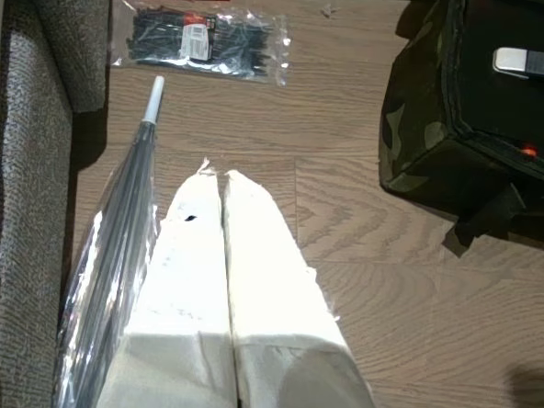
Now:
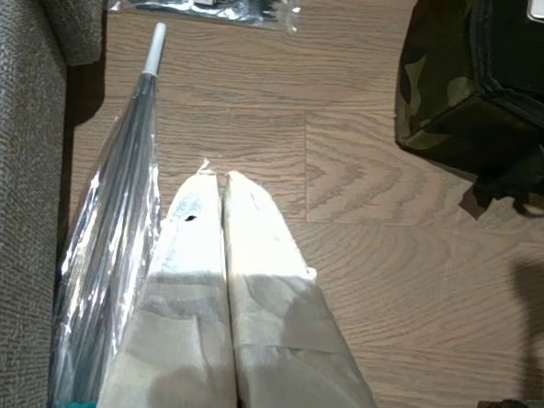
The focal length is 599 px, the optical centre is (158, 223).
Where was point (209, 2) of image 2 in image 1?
[204, 58]
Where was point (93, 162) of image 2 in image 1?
[95, 203]
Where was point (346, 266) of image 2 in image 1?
[337, 302]
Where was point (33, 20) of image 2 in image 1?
[45, 67]
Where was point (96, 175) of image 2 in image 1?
[98, 215]
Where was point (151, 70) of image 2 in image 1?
[150, 118]
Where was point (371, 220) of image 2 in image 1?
[359, 258]
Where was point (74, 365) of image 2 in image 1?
[76, 394]
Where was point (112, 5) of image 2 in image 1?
[114, 61]
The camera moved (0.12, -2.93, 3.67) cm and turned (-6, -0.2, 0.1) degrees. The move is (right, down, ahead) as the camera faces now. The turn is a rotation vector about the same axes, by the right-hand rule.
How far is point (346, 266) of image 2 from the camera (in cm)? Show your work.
In image 1: (337, 302)
Lens distortion: small
Corrected for the turn = (337, 302) rotated by (6, 0.2, -0.1) degrees = (338, 239)
Disparity in y = 239 - 266 = -27 px
Pixels from centre = 239 - 223 = 16 px
Depth = (focal length × move down - pixels from centre × move ahead) / disparity = (599 × (-2.93) - 16 × 3.67) / (-27) = (-1755.07 - 58.72) / (-27) = -1813.79 / (-27) = 67.2 cm
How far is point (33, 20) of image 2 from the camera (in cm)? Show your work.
In image 1: (45, 67)
Lens distortion: small
Corrected for the turn = (45, 67) rotated by (6, 0.2, -0.1) degrees = (43, -2)
Disparity in y = -2 - 20 = -22 px
Pixels from centre = -2 - 223 = -225 px
Depth = (focal length × move down - pixels from centre × move ahead) / disparity = (599 × (-2.93) - (-225) × 3.67) / (-22) = (-1755.07 - (-825.75)) / (-22) = -929.32 / (-22) = 42.2 cm
